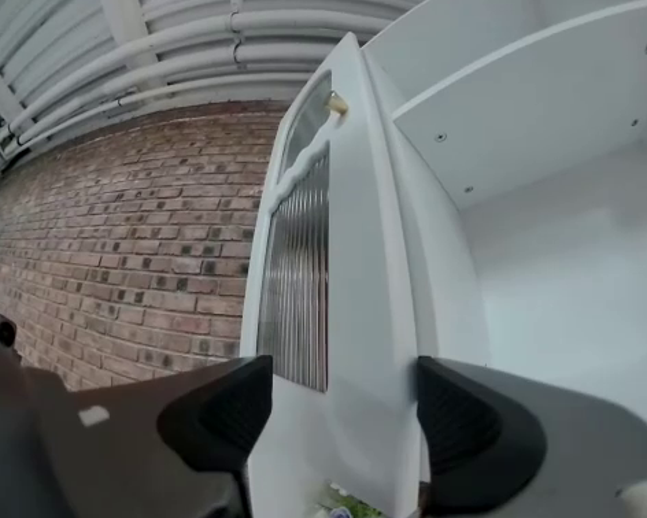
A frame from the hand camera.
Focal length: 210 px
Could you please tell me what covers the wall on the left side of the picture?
Reddish-brown bricks
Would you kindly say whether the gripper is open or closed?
Open
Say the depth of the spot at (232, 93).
It's roughly 95.7 cm from the lens.
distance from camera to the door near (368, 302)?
Its depth is about 11.6 cm.
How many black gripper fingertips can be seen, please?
There are two black gripper fingertips.
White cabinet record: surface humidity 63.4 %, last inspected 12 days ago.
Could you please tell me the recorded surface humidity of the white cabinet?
The recorded surface humidity of the white cabinet is 63.4 %.
